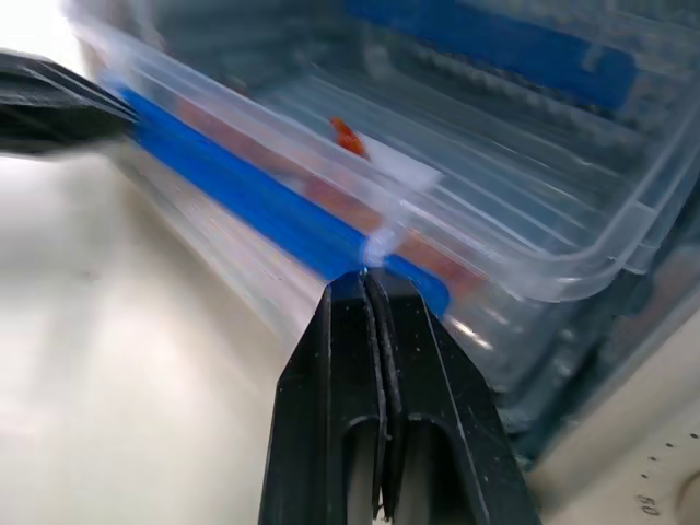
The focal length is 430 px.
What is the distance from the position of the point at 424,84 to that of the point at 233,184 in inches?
8.65

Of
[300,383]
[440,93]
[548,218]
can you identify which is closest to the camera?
[300,383]

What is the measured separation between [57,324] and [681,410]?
223 millimetres

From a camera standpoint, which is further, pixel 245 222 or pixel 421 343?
pixel 245 222

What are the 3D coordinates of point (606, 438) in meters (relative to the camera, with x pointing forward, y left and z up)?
(0.105, -0.065, -0.044)

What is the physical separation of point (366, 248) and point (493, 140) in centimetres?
18.9

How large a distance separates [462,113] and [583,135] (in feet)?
0.24

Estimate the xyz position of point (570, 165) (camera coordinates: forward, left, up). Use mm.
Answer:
(243, -129, 54)

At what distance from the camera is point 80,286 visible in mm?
207

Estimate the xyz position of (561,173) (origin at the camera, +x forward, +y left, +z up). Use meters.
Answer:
(0.236, -0.120, 0.049)

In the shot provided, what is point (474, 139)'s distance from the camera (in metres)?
0.26

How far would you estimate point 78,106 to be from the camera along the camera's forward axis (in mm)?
138

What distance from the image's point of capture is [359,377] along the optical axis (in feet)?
0.20

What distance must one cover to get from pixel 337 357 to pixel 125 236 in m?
0.21

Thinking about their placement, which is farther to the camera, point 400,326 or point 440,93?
point 440,93

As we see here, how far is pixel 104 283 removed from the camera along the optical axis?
0.688ft

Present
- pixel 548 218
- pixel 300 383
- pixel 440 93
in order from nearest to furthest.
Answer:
pixel 300 383, pixel 548 218, pixel 440 93

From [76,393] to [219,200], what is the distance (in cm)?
10.5

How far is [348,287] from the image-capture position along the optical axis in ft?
0.27

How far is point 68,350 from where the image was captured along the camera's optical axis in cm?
18.1

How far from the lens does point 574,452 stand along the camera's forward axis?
0.11 metres

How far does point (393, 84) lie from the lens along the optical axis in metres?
0.30
